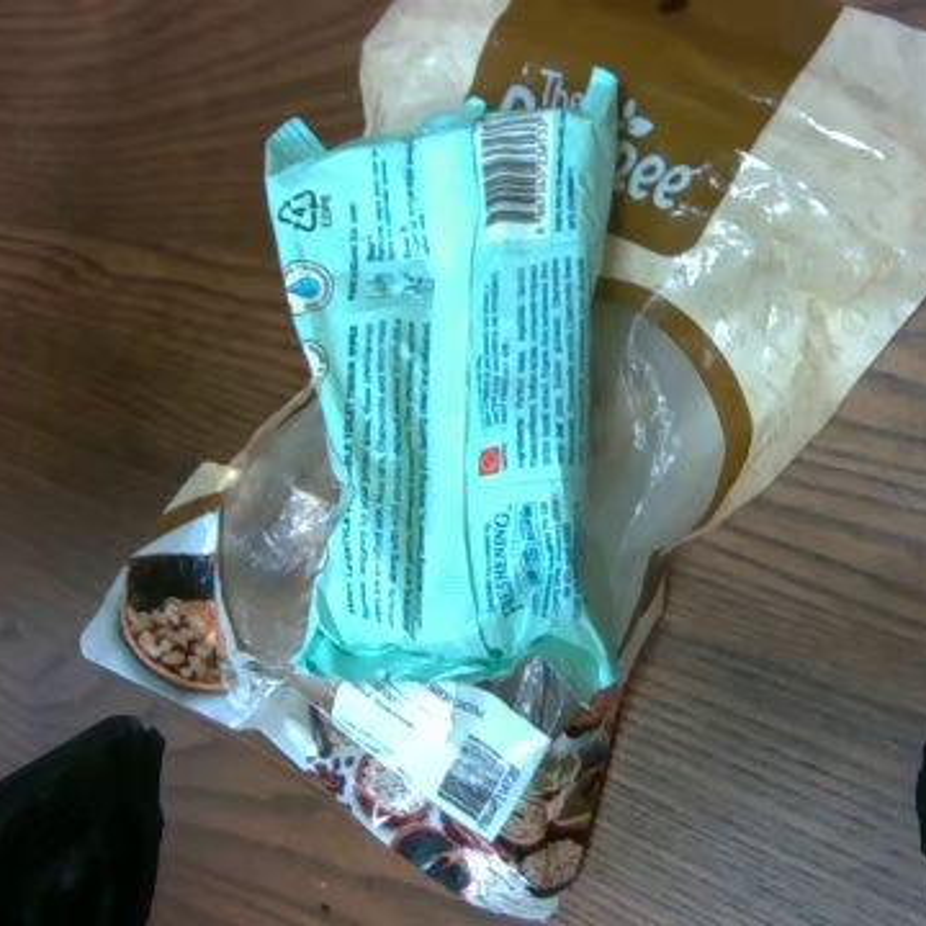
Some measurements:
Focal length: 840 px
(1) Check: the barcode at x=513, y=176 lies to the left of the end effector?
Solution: Yes.
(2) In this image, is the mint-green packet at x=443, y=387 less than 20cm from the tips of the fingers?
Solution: Yes.
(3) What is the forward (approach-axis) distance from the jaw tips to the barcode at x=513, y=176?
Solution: Around 0.103m to go.
